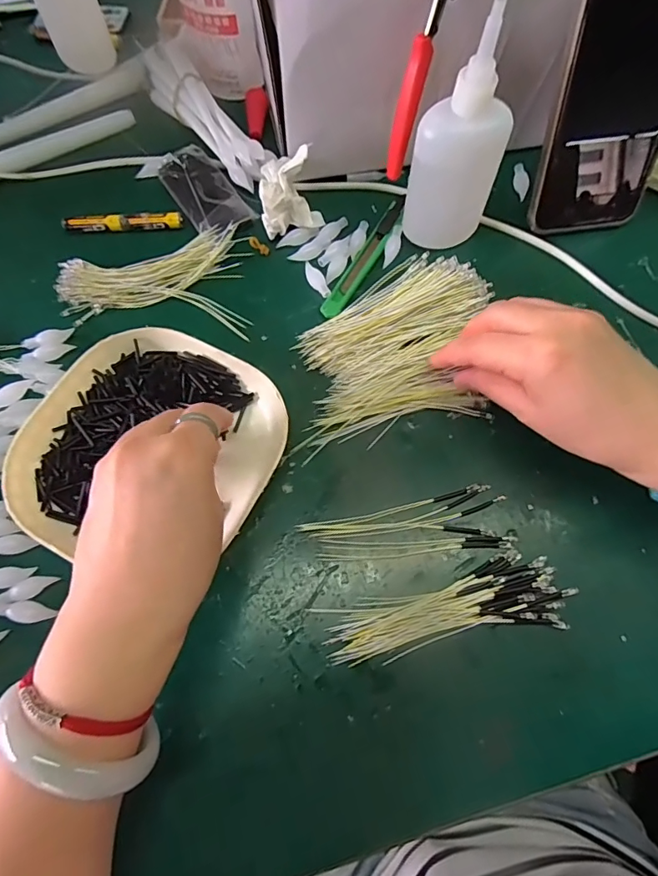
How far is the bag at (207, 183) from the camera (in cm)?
35.4
